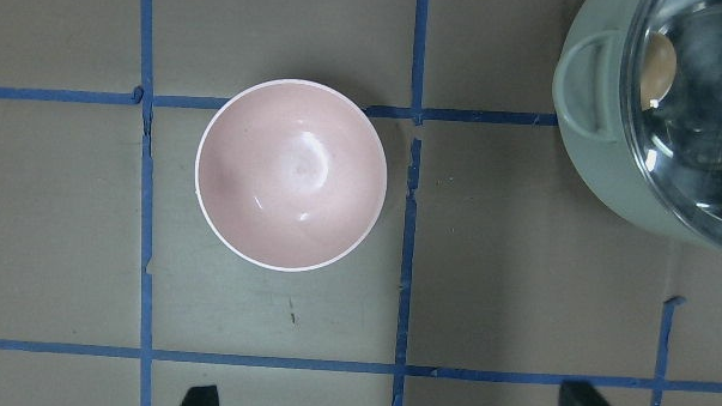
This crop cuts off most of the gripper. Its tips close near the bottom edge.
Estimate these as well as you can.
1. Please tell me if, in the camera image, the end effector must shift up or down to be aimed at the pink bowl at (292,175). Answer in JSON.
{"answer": "up"}
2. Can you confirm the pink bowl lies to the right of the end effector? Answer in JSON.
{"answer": false}
